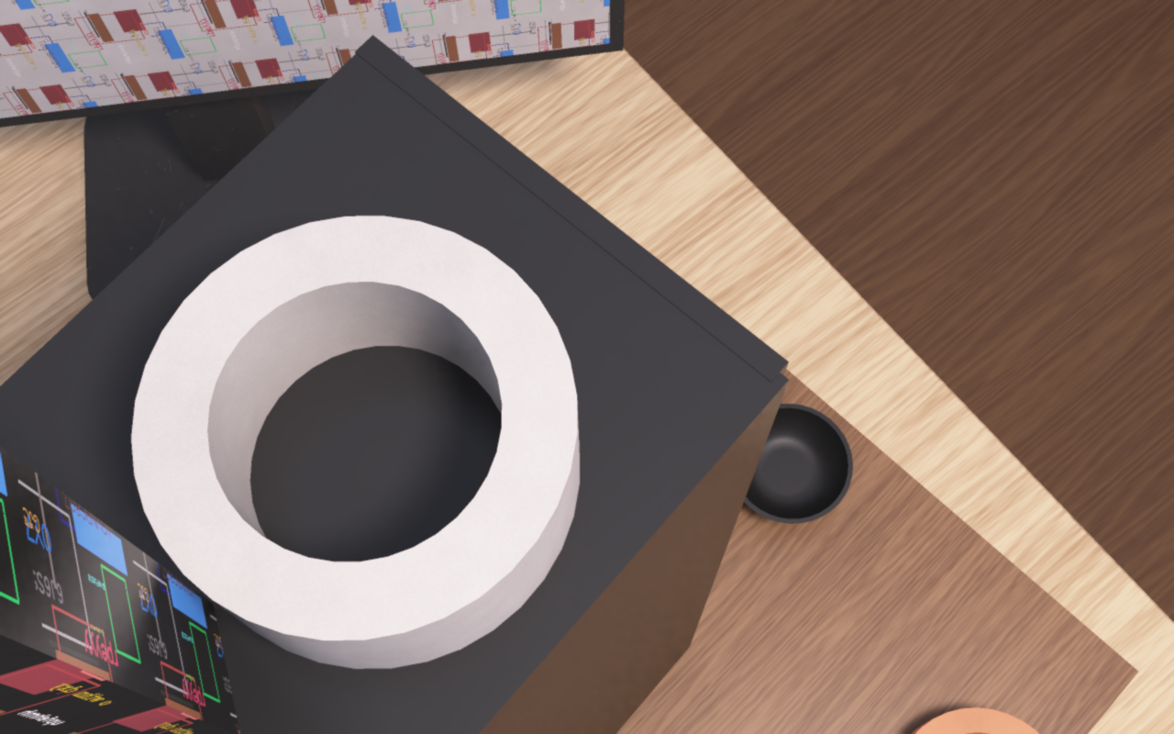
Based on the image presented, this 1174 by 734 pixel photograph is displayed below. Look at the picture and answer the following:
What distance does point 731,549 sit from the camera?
912 millimetres

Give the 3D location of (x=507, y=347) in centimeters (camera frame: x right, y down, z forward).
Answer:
(-2.1, -0.5, 37.6)

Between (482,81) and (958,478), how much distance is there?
0.432 metres

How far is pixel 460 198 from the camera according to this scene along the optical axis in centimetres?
44.4

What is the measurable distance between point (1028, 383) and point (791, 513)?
110.9 cm

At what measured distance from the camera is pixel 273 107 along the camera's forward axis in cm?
101.3

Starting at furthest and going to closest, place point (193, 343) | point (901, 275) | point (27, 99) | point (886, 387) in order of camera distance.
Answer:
point (901, 275) → point (886, 387) → point (27, 99) → point (193, 343)

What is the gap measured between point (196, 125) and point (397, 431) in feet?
1.869

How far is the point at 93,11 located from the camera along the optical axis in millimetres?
783

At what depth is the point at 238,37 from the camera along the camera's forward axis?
2.701 feet

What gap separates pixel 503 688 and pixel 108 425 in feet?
0.458

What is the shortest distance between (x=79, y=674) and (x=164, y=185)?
768mm

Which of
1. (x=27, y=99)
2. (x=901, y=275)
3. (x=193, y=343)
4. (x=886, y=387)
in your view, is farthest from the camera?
(x=901, y=275)

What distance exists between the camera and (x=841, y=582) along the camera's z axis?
0.904 meters

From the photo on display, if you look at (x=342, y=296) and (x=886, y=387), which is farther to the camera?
(x=886, y=387)

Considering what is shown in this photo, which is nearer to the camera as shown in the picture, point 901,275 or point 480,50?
point 480,50

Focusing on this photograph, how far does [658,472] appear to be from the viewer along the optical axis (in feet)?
1.357

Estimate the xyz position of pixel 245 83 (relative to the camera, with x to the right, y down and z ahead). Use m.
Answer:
(-0.207, -0.172, 0.868)

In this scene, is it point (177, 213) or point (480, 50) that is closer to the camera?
point (480, 50)

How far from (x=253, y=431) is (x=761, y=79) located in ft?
5.753

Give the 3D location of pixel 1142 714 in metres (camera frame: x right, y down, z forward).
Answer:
(0.339, 0.212, 0.875)

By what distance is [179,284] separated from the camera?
43.5 cm

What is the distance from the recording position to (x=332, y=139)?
1.482 ft
